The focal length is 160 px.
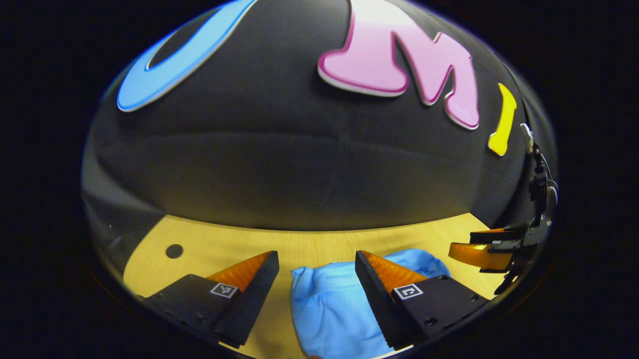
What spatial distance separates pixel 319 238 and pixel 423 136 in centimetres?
29.6

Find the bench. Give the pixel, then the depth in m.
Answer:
[224,244], 0.271 m

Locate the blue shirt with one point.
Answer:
(332, 309)

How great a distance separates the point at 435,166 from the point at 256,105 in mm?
293

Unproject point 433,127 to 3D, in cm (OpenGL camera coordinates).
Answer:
(16.5, 9.4, -18.7)

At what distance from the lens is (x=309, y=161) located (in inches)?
7.99

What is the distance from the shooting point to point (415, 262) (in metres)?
0.261

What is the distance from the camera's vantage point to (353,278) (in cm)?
23.8

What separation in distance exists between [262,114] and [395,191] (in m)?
0.241

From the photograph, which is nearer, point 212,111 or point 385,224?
point 212,111

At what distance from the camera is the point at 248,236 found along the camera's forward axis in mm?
307

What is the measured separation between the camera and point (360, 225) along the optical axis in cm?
33.0

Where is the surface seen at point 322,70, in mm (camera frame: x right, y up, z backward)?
(0, 127, -123)

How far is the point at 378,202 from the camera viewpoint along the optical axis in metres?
0.279

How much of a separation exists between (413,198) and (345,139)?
0.668ft

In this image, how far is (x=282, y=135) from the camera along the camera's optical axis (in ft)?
0.568

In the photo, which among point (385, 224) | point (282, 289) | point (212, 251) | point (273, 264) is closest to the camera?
point (273, 264)

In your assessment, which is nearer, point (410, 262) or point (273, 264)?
point (273, 264)

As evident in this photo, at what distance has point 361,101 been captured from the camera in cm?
15.5
